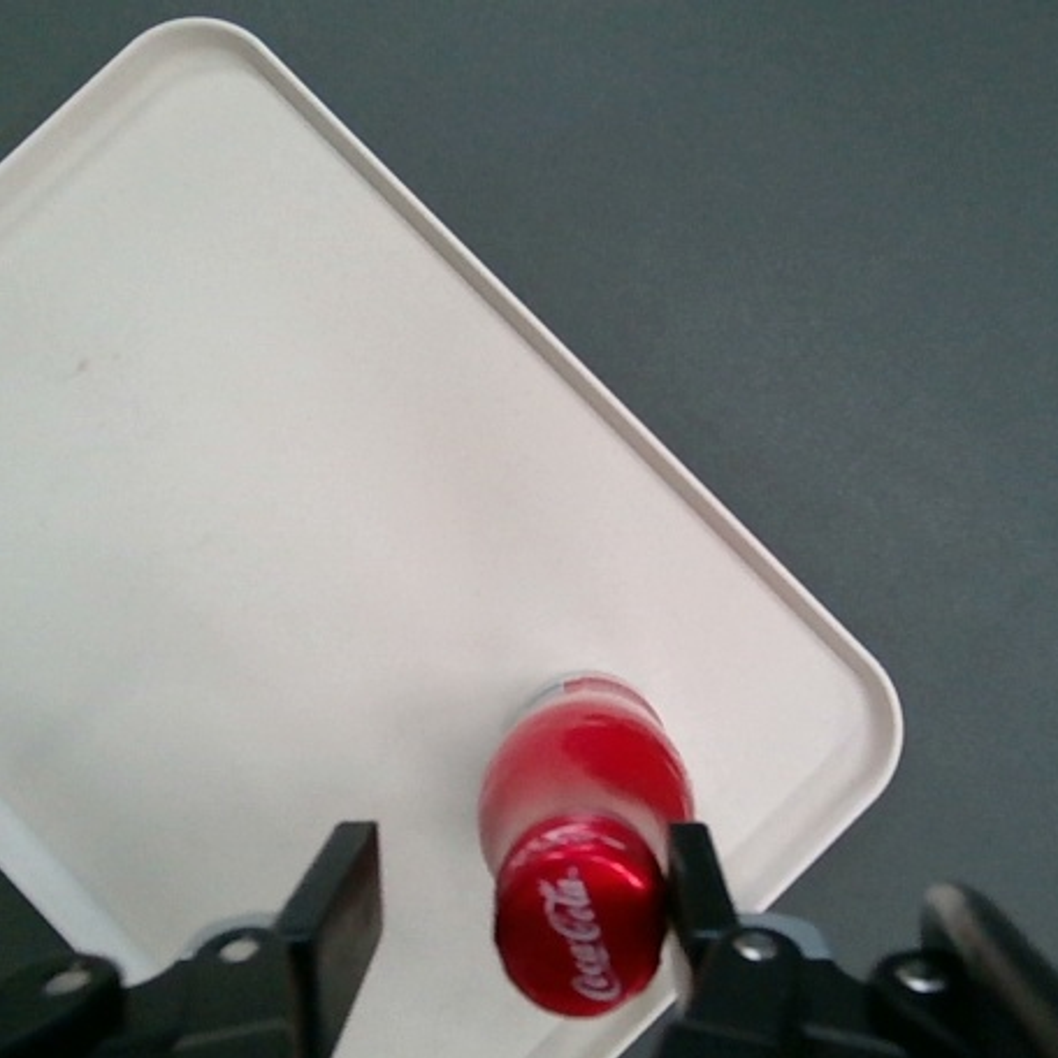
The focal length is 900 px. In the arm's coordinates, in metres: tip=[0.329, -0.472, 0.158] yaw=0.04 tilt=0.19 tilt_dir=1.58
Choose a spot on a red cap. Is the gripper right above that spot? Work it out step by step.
Red cap: at (581, 912)
Spot straight below the gripper: (509, 865)
Gap right in the picture ≈ 0.013 m
Gap up in the picture ≈ -0.002 m
Picture right, in the arm's axes = (cos(yaw), sin(yaw)) = (cos(0.04), sin(0.04)) = (0.999, 0.040)
Picture up, in the arm's axes = (-sin(yaw), cos(yaw)) = (-0.040, 0.999)
Move = gap right × picture right + gap up × picture up = 0.013 × (0.999, 0.040) + (-0.002) × (-0.040, 0.999) = (0.013, -0.001) m
Goal = tip + move = (0.329, -0.472) + (0.013, -0.001) = (0.342, -0.473) m
Length of the move = √(0.013² + (-0.001)²) = 0.013 m
Lined up (within 0.02 m)? 0.013 < 0.02, so yes
